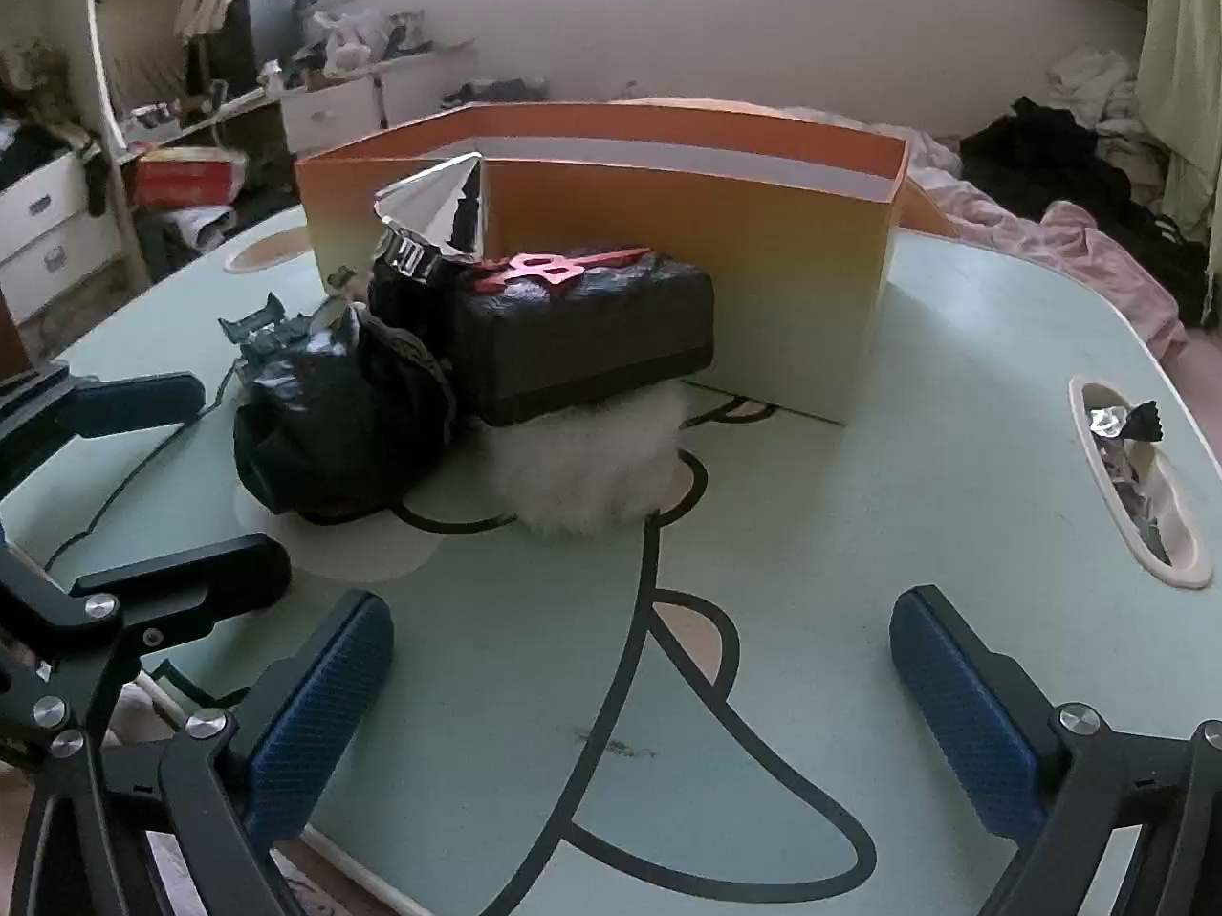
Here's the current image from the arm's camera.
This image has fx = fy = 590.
- real length of the white fluffy ball: 1.7 inches.
- depth to the silver cone: 4.8 inches.
- the white fluffy ball camera depth: 4.9 inches.
- range to the red logo: 5.1 inches.
